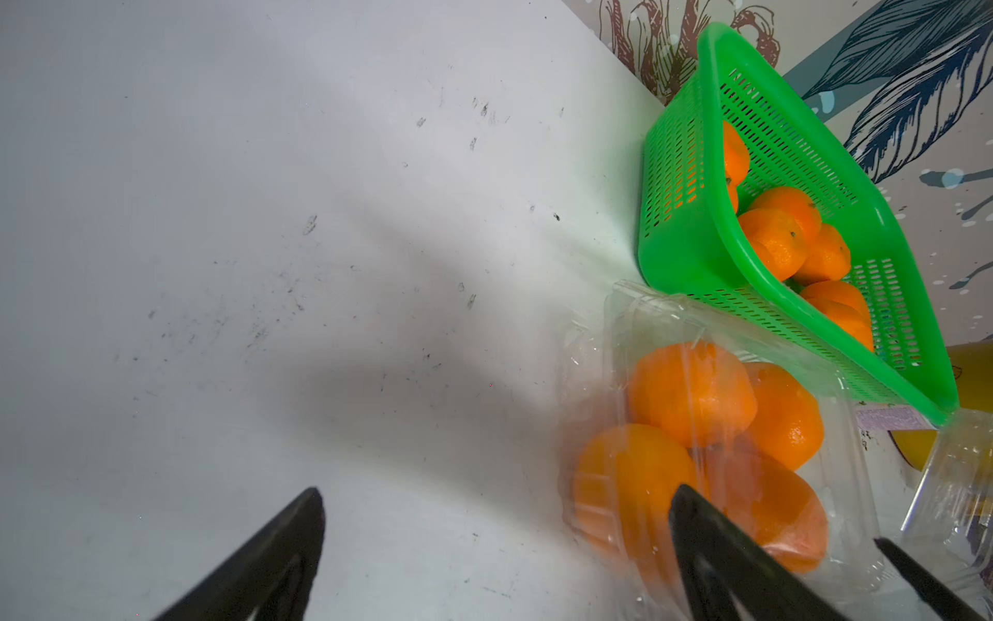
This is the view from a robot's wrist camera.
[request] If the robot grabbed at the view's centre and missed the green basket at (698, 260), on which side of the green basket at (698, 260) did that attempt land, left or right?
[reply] left
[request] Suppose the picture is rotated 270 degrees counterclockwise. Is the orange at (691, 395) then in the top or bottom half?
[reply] bottom
